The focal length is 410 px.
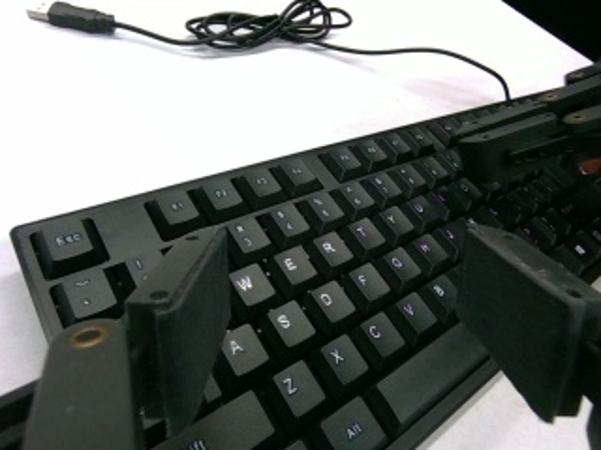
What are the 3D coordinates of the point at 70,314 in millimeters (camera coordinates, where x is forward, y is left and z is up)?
(124, 69, -27)

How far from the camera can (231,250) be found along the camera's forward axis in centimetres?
15.5

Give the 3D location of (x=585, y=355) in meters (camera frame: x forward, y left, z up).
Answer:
(0.068, -0.049, -0.022)

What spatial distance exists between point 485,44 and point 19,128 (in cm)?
41.5

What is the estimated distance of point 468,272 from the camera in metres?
0.10

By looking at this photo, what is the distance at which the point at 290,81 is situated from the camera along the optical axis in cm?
27.4

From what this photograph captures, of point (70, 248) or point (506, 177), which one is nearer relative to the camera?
point (70, 248)

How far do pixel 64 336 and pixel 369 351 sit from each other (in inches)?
4.07

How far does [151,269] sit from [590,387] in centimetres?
12.3

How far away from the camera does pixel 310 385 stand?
0.423 ft

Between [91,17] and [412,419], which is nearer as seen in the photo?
[412,419]

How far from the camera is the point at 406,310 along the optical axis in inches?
6.14

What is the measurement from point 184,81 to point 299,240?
13.8 cm

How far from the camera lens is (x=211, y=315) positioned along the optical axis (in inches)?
3.50

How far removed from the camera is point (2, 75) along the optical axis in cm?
20.6

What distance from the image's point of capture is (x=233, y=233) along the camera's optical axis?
0.16 metres

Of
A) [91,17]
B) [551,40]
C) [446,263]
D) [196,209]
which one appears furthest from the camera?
[551,40]

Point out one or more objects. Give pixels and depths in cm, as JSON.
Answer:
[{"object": "black keyboard", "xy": [329, 246], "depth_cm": 16.4}]
